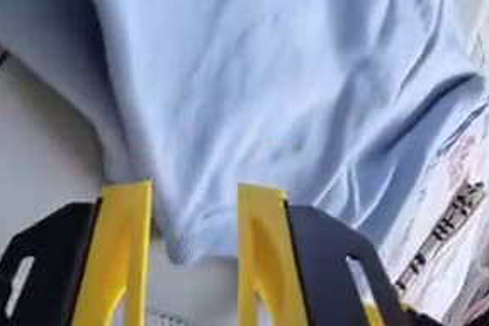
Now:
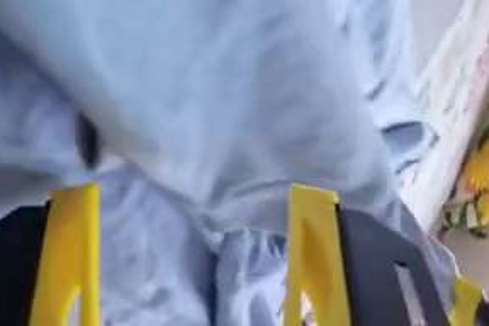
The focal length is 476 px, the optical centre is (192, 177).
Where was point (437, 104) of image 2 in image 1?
out of view
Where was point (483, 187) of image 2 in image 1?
out of view
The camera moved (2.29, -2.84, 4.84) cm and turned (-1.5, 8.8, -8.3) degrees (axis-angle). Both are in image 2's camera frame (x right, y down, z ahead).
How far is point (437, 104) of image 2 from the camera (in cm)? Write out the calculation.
In image 1: out of view, so can't triangulate
Depth by eye ≈ 74.3 cm
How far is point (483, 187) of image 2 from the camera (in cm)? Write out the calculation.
In image 1: out of view, so can't triangulate
Depth by eye ≈ 122.6 cm
